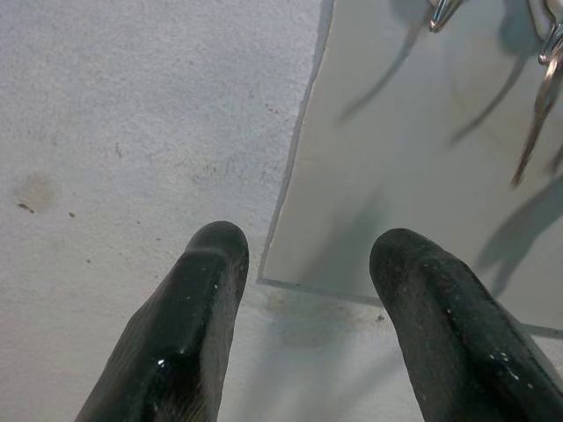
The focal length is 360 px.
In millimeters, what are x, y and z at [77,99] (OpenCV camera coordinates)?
(-115, -63, 196)

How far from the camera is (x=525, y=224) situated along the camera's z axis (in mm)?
230

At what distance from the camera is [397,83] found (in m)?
0.19

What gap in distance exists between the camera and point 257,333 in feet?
0.87

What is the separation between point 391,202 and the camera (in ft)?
0.73

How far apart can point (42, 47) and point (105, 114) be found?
0.04 metres

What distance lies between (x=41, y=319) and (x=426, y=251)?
28.2 centimetres

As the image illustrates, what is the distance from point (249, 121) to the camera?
20.3 centimetres

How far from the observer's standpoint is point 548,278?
24.8 cm

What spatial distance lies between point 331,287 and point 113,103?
0.18 meters

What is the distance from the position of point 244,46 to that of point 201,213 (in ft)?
0.33

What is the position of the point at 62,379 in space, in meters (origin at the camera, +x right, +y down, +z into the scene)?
(-0.176, 0.132, 0.282)

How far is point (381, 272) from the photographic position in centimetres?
10.0

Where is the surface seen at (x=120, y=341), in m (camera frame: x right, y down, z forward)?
(-0.029, 0.023, 0.063)

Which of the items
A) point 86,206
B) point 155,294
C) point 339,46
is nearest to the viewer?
point 155,294

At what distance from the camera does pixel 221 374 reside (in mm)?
76

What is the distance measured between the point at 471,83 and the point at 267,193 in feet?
0.43

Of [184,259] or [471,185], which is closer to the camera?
[184,259]

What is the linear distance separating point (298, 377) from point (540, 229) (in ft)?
0.67

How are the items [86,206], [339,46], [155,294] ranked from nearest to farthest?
[155,294]
[339,46]
[86,206]

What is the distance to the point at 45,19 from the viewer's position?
18.0 centimetres

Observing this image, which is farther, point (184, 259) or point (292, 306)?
point (292, 306)

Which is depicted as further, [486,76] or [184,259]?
[486,76]
